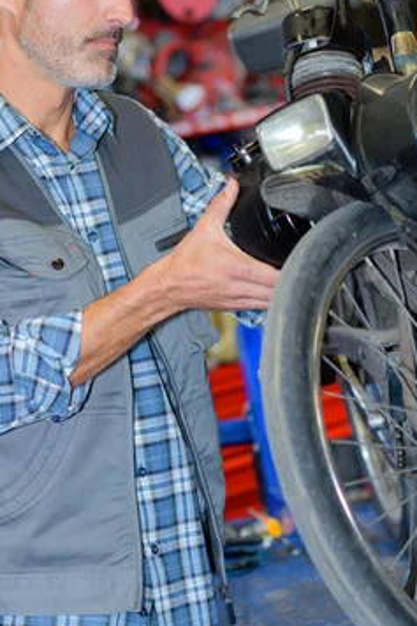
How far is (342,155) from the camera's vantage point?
1.33 m

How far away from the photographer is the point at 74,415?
1.61 metres

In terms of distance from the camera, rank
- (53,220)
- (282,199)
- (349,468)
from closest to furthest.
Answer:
(282,199), (53,220), (349,468)

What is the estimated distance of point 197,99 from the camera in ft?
14.1

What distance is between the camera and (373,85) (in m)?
1.32

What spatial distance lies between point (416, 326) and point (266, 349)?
351 mm

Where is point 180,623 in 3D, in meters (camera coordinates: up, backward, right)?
(-0.42, -1.67, -0.04)

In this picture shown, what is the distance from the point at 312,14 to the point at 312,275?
380 millimetres

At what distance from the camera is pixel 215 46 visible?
451cm

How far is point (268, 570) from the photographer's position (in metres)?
2.20

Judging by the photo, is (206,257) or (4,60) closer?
(206,257)

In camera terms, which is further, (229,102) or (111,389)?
(229,102)

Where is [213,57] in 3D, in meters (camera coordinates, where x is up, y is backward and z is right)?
(0.93, -4.47, 0.02)

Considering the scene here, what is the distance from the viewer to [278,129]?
1.36 meters

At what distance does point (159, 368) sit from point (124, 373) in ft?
0.31

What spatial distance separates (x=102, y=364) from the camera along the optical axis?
1.53 meters

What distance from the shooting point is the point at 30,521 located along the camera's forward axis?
62.4 inches

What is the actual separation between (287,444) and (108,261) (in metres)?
0.56

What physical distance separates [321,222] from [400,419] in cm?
44

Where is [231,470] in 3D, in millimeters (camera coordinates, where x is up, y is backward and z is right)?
(-397, -3114, 58)

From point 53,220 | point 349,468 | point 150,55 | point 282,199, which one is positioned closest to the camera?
point 282,199

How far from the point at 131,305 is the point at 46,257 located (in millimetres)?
180

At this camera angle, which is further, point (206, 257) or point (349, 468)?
point (349, 468)
